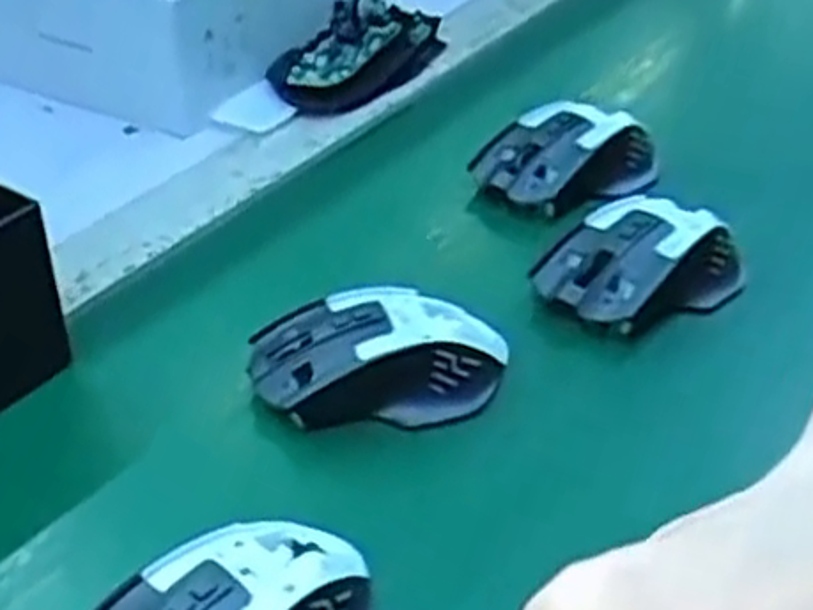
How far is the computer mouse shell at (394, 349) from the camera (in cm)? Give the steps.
Edge pixels: (248, 359), (509, 355)
Physical size ≈ 11.6 cm
Apparent size = √((509 − 248)² + (359 − 355)²) = 261 px
Focal length ≈ 1170 px
Distance = focal length × physical size / apparent size = 1170 × 11.6 / 261 = 52.0 cm
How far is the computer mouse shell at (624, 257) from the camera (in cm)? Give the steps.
Edge pixels: (536, 295), (733, 235)
Physical size ≈ 9.8 cm
Apparent size = √((733 − 536)² + (295 − 235)²) = 206 px
Distance = focal length × physical size / apparent size = 1170 × 9.8 / 206 = 55.7 cm
